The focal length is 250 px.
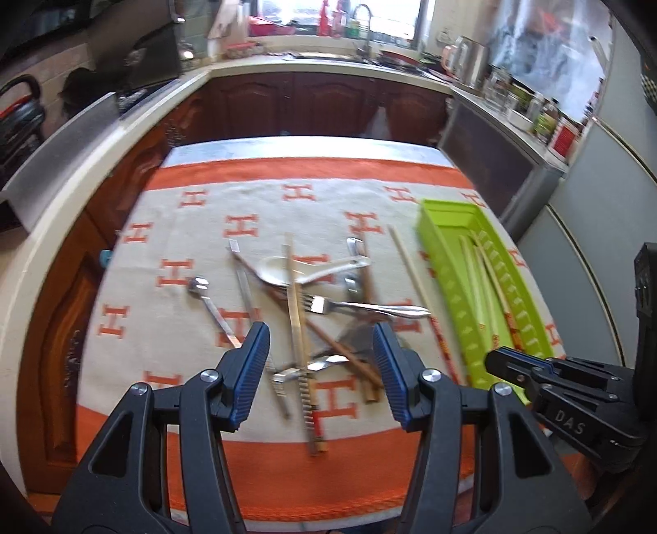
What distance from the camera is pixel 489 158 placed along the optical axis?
2.448ft

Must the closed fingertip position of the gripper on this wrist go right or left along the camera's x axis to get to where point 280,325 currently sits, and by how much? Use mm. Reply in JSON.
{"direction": "left", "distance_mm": 43}

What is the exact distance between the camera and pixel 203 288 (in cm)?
26.9

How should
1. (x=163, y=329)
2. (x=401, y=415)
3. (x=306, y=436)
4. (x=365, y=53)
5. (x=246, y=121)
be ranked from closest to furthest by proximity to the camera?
(x=401, y=415), (x=306, y=436), (x=163, y=329), (x=246, y=121), (x=365, y=53)

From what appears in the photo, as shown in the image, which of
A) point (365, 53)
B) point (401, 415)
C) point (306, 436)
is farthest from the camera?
point (365, 53)

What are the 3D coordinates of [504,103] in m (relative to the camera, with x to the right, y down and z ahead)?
(0.773, -0.656, 0.709)

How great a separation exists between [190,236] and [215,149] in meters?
0.262

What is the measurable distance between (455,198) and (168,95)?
2.538 feet

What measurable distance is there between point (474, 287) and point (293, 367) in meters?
0.252

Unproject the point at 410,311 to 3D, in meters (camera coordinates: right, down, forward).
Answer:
(0.095, 0.058, 0.256)

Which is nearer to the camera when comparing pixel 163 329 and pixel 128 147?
pixel 163 329

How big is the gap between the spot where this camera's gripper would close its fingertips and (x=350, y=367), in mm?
127

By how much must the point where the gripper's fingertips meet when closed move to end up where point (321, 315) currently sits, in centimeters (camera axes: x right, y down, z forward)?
(0.0, 2.6, 13.4)

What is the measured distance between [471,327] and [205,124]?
42.52 inches

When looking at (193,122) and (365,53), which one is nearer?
(193,122)

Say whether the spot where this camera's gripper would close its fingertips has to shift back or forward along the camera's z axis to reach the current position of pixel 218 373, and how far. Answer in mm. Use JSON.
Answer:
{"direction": "back", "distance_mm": 54}

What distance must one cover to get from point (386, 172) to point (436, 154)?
0.218 m

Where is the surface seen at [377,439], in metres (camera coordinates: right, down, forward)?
(0.051, 0.168, 0.185)

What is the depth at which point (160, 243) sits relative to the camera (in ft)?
0.998

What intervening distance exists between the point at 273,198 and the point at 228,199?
0.073m

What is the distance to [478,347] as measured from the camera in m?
0.214

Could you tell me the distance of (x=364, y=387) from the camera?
0.216 meters

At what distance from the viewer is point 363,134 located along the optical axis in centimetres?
105.3

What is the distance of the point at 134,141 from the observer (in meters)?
0.383

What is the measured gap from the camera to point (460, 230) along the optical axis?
367 millimetres

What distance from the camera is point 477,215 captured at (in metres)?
0.347

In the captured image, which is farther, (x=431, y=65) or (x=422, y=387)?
(x=431, y=65)
